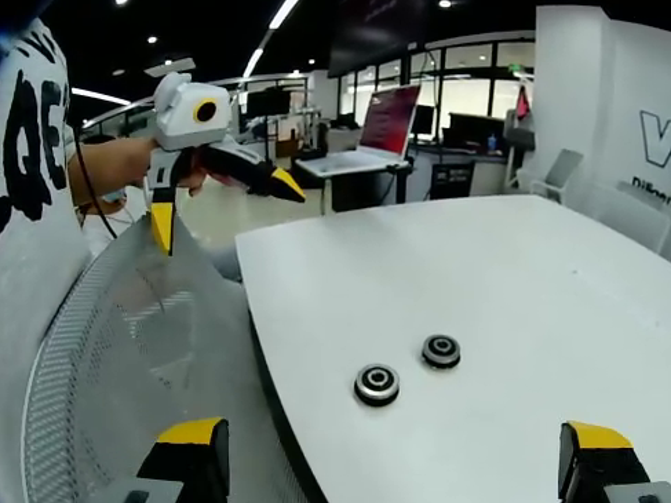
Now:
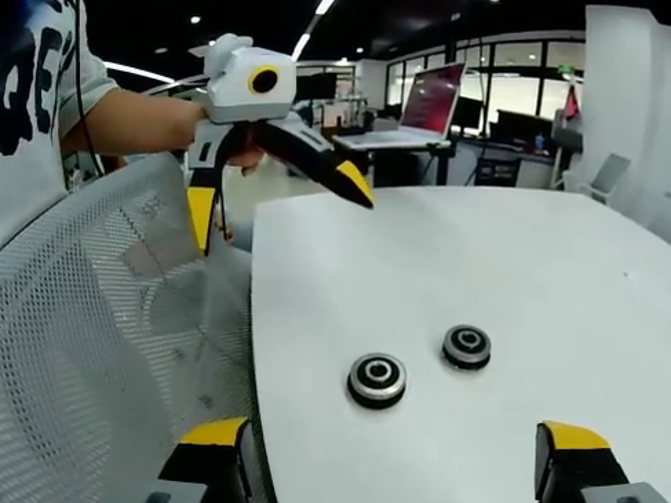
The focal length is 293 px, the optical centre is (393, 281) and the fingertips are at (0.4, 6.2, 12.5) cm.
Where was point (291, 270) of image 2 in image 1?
[283, 299]
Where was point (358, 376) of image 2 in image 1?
[363, 382]
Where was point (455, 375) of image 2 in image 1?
[435, 374]
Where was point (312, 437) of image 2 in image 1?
[334, 434]
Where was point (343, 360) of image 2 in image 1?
[347, 369]
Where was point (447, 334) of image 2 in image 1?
[424, 342]
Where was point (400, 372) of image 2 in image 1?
[394, 377]
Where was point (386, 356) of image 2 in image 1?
[382, 365]
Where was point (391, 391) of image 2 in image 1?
[389, 392]
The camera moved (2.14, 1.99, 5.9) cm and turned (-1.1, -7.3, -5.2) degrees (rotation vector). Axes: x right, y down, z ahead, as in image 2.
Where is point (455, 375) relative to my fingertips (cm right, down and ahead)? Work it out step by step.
Match in image 1: (435, 374)
Lens distortion: too large to triangulate
Depth ≈ 23.1 cm
Right of the camera ≈ 5.1 cm
Down from the camera ≈ 7.8 cm
Offset = (right, down, depth) − fingertips = (5.1, 7.8, 23.1) − (0.4, 6.2, 12.5) = (4.7, 1.6, 10.6) cm
Between the fingers? no
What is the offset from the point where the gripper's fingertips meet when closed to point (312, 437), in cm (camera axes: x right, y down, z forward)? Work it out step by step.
Match in image 1: (334, 434)
Lens distortion: large, but it mostly cancels out here
Without the rotation = (334, 434) rotated by (1.1, 7.3, 5.2) degrees = (360, 420)
Shift in x = 360 − 312 = 48 px
Pixels from centre = 360 − 393 = -33 px
Depth = (focal length × move right − pixels from centre × move ahead) ÷ shift = (293 × 2.14 − (-33) × 5.9) ÷ 48 = (627.02 − (-194.7)) ÷ 48 = 821.72 ÷ 48 = 17.1 cm
Right of the camera ≈ -5.5 cm
Down from the camera ≈ 10.5 cm
Offset = (right, down, depth) − fingertips = (-5.5, 10.5, 17.1) − (0.4, 6.2, 12.5) = (-5.9, 4.3, 4.6) cm
Between the fingers? no
